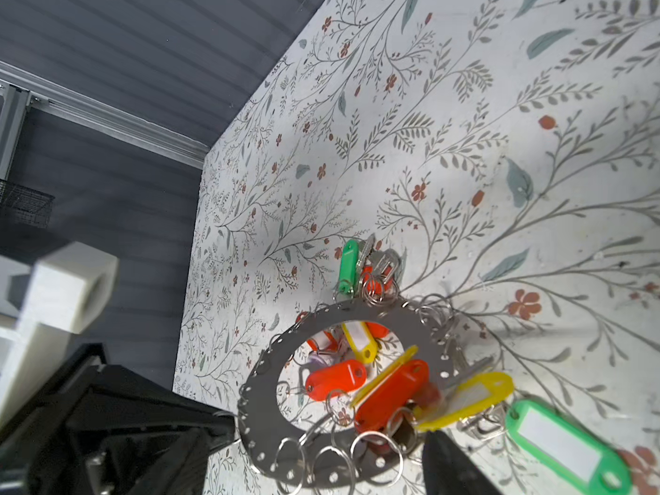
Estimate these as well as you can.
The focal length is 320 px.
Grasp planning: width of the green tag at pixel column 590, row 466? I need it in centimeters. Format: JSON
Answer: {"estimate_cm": 2.3}
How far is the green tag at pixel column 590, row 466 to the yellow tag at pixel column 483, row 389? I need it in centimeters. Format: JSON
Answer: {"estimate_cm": 5.5}
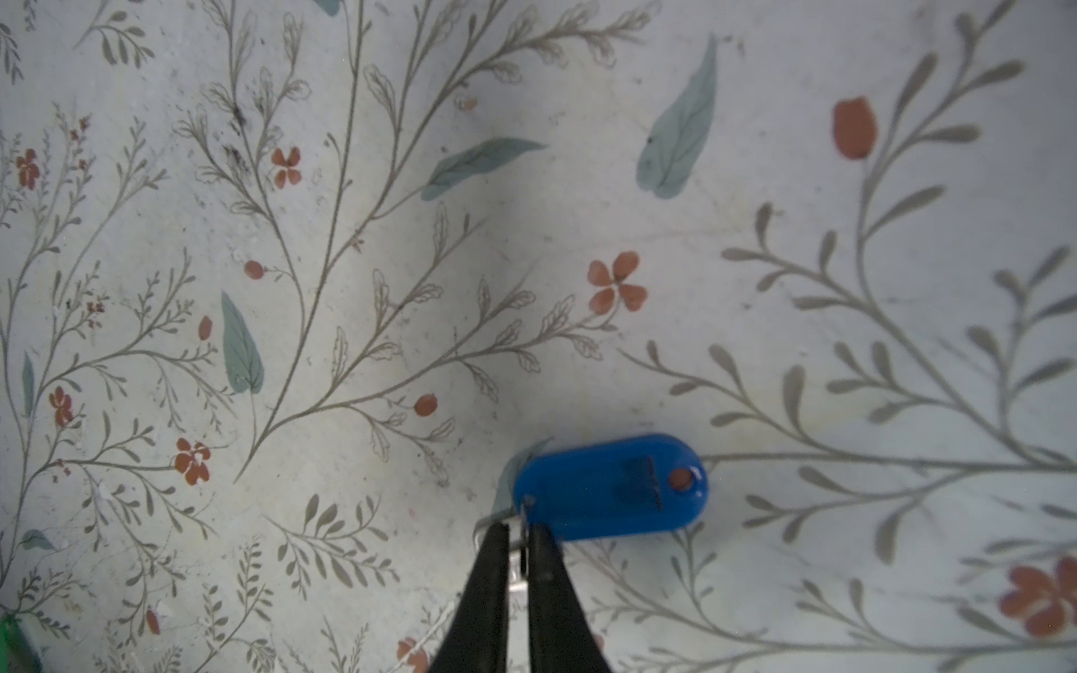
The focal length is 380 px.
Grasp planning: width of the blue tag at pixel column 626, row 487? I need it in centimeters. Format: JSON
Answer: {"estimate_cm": 2.2}
